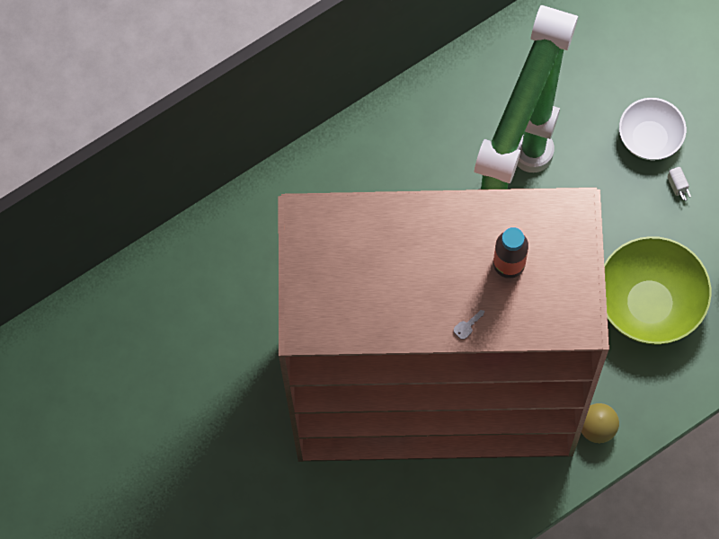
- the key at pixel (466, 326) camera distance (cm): 291
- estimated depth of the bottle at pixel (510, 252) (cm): 286
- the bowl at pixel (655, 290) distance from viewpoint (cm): 358
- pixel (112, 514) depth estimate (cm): 347
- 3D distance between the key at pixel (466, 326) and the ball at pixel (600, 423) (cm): 61
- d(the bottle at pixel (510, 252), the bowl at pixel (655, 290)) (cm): 78
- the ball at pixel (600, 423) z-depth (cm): 344
